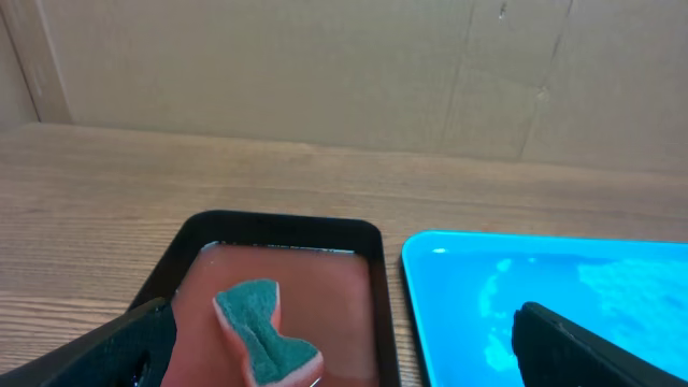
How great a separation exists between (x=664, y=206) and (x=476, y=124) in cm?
29.7

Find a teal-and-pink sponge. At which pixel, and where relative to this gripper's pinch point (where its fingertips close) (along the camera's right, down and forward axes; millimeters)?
(263,329), offset (-57, 62, 151)

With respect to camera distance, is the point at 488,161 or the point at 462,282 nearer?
the point at 462,282

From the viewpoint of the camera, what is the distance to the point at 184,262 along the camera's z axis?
31.8 centimetres

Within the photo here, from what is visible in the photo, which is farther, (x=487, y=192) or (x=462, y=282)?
(x=487, y=192)

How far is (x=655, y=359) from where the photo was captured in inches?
11.07

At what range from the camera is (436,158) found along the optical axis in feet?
1.967

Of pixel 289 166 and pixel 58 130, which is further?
pixel 58 130

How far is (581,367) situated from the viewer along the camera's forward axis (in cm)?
7.0

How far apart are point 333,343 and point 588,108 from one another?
576mm

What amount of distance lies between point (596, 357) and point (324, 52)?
0.550 metres

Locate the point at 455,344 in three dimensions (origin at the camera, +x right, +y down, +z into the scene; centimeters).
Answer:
(8.8, 12.0, 27.8)

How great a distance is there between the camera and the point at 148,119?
0.606m

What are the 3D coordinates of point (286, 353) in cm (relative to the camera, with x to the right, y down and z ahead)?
(-3.9, 10.6, 23.2)

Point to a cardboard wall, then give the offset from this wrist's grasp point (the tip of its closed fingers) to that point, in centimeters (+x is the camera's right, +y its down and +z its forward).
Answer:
[344,65], offset (-0.1, -24.0, 45.9)

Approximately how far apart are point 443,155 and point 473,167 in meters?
0.057

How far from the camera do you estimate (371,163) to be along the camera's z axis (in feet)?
1.845

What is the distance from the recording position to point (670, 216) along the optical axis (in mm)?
492

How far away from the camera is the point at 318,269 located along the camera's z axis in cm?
34.3
